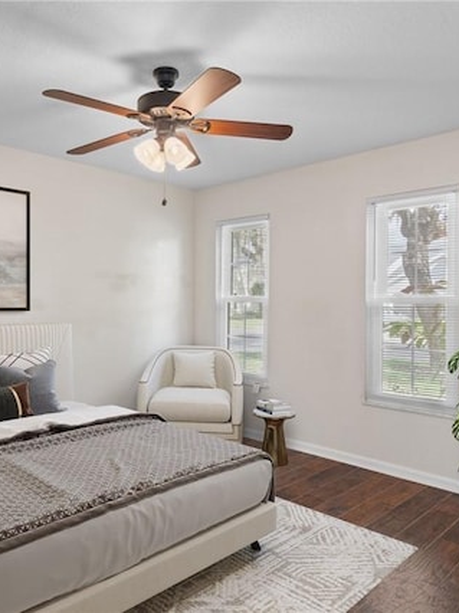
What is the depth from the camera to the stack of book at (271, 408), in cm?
428.5
